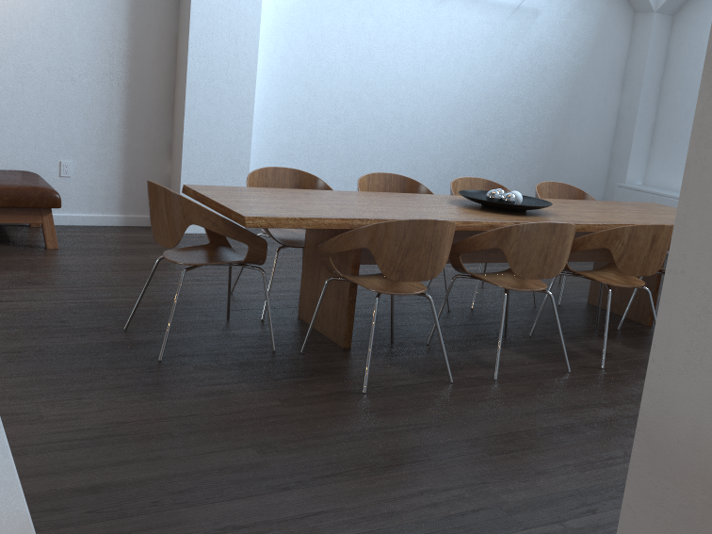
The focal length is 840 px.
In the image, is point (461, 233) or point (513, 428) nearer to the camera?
point (513, 428)

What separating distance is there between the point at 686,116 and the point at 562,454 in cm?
679

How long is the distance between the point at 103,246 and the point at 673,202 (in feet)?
19.0

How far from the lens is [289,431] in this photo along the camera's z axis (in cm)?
342

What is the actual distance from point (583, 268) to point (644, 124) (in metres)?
2.85

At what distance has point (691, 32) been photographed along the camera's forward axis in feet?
29.7

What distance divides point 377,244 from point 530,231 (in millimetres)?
861

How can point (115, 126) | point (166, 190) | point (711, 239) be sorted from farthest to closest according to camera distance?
point (115, 126) → point (166, 190) → point (711, 239)

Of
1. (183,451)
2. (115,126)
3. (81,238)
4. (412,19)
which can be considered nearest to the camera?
(183,451)

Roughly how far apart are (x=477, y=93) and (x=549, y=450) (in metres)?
5.78

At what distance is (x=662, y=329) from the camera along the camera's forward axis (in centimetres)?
177

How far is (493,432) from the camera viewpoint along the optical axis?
3607 millimetres

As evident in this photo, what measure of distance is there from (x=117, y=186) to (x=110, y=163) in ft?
0.67

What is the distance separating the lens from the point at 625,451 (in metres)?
3.54

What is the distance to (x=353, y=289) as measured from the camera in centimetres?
449

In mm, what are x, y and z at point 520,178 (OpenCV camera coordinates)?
(1818, -979, 9161)

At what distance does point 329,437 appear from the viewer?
11.2 ft

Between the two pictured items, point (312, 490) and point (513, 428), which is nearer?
point (312, 490)

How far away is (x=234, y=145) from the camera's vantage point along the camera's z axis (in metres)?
7.22

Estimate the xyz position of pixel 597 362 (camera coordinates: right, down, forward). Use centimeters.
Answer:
(140, 55, 476)

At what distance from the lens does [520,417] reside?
3807 millimetres

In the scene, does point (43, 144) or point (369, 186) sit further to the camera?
point (43, 144)

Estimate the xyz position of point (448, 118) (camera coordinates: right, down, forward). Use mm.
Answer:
(953, -1527, 8539)
